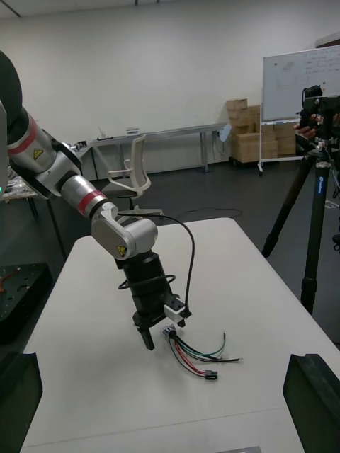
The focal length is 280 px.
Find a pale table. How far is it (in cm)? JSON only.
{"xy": [86, 396], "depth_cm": 56.1}
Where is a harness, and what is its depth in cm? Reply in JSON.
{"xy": [202, 353], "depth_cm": 62.2}
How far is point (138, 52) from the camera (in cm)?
424.8
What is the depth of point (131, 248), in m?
0.561
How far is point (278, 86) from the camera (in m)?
4.107
